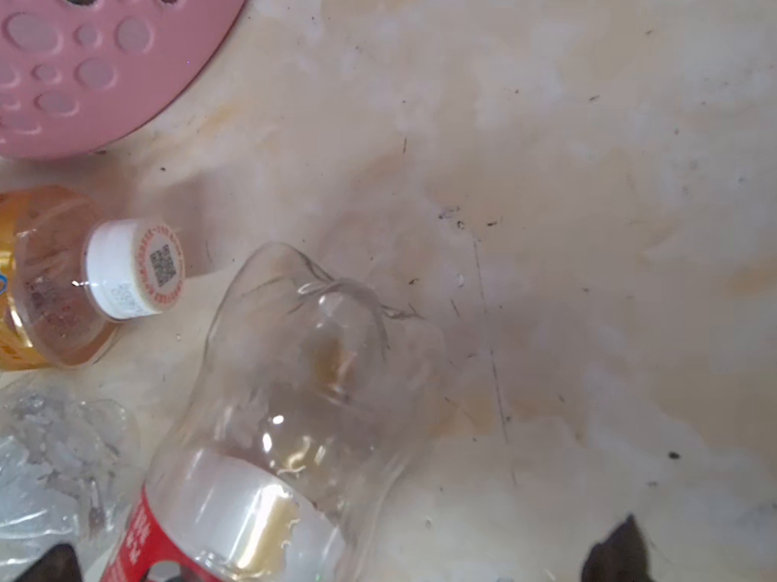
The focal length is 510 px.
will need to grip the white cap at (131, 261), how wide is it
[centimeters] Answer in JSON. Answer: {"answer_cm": 3.2}
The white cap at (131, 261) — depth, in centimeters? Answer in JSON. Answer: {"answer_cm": 16.2}
